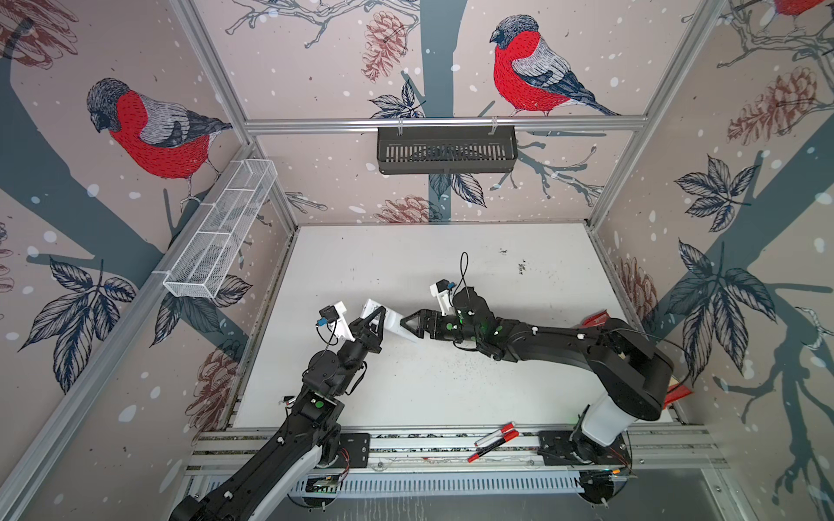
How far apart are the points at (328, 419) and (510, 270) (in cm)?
73.6
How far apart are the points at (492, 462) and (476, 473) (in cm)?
4.3
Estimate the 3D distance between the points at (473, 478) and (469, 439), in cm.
8.0
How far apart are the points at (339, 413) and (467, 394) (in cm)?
35.1
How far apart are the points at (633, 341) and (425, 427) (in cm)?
54.7
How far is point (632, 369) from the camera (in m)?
0.459
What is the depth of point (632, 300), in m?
1.051
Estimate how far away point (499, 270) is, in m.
1.105
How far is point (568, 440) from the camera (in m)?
0.752
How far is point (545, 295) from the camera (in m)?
1.042
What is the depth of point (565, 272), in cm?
109.2
